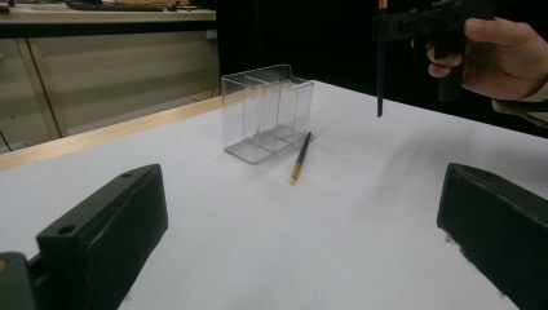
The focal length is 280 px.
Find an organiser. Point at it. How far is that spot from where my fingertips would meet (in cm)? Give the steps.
Where the fingertips would meet: pixel (298, 173), depth ~ 11.4 cm
Organiser: pixel (268, 113), depth ~ 33.8 cm
Forward = object depth - fingertip depth = 33.8 - 11.4 = 22.4 cm
Right of the fingertips ~ -1.7 cm
Down from the fingertips ~ -5.8 cm
Distance = sqrt(forward**2 + right**2 + down**2) = sqrt(22.4**2 + (-1.7)**2 + (-5.8)**2) = 23.2 cm
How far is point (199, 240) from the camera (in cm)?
24.3
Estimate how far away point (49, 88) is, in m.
1.23
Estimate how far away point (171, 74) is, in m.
1.73
